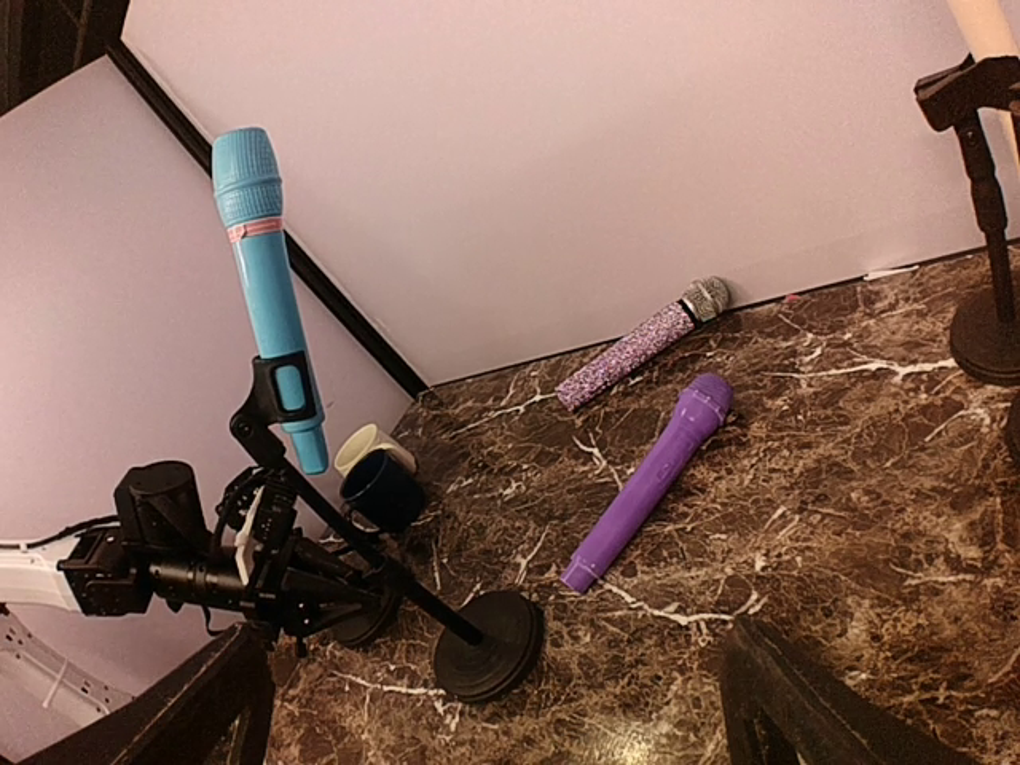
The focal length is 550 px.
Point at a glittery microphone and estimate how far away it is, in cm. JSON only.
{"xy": [706, 298], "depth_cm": 59.4}
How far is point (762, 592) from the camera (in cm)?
33.6
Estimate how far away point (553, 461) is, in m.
0.616
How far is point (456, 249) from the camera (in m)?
0.778
